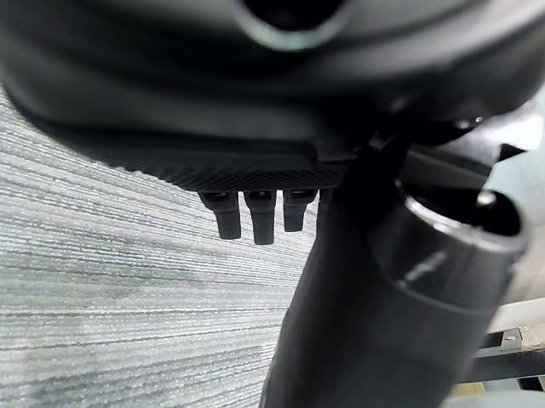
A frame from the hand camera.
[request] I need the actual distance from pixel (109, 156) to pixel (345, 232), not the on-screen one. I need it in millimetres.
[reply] Roughly 61 millimeters.
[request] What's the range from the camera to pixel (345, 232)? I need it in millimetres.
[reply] Its depth is about 66 millimeters.
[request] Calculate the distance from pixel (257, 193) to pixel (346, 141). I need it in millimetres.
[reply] About 55 millimeters, straight-line.
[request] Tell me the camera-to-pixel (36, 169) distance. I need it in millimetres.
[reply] About 203 millimeters from the camera.
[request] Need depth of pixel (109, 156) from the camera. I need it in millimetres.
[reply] 62 millimeters, roughly.
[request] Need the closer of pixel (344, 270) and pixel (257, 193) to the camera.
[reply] It's pixel (344, 270).
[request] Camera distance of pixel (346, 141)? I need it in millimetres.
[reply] 62 millimeters or so.
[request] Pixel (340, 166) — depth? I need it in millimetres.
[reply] About 72 millimeters.
